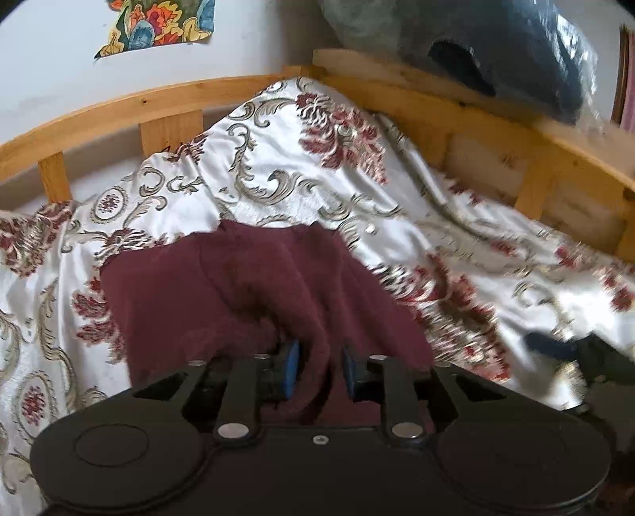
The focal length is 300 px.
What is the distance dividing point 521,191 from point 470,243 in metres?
0.150

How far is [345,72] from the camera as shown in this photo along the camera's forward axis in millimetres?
506

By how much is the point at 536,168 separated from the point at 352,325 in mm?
357

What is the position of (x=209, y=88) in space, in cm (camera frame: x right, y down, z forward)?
(-19.7, -32.7, 42.2)

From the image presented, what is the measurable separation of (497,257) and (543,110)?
0.673 ft

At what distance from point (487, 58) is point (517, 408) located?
1.275ft

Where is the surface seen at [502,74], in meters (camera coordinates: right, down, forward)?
(0.224, -0.247, 0.254)

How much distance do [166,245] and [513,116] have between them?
0.484 meters

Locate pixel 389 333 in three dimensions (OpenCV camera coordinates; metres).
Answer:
(0.056, 0.048, 0.237)

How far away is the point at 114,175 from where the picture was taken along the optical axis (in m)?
0.404

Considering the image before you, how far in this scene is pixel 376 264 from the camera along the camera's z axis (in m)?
0.307

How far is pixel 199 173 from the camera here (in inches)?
14.32

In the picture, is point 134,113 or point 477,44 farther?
point 134,113

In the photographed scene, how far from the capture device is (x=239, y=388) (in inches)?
3.09

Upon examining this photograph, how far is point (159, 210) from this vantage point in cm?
33.7

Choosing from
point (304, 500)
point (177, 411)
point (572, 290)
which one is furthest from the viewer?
point (572, 290)

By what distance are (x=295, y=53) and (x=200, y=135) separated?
0.341m

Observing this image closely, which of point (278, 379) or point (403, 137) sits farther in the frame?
point (403, 137)

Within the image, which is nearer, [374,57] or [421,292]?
[421,292]

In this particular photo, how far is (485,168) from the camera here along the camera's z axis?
40.3cm

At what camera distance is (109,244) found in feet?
0.943

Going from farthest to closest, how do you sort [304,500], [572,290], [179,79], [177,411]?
[179,79]
[572,290]
[177,411]
[304,500]

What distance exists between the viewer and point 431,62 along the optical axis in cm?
32.0
